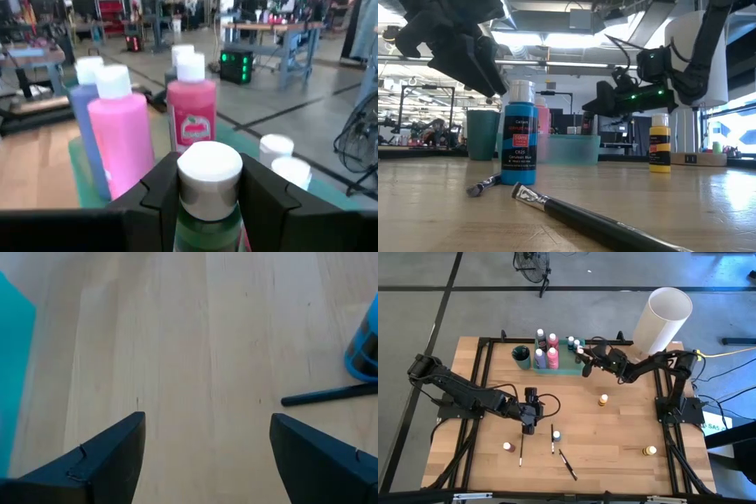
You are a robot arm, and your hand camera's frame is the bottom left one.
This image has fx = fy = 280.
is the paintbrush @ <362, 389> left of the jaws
No

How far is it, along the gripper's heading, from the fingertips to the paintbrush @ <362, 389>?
7.9 centimeters

